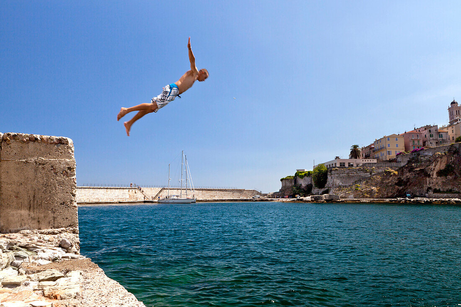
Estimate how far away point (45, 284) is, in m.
4.064
